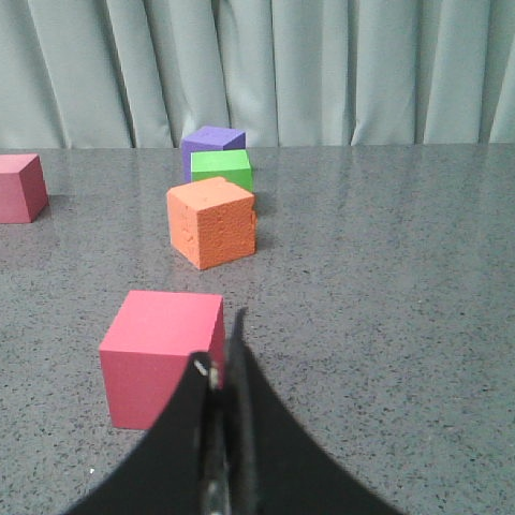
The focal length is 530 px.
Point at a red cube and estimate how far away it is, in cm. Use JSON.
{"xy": [5, 185], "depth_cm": 56.7}
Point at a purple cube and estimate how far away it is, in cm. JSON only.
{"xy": [208, 138], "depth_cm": 63.5}
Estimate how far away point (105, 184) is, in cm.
68.3
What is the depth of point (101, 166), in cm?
74.3
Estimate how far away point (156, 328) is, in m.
0.31
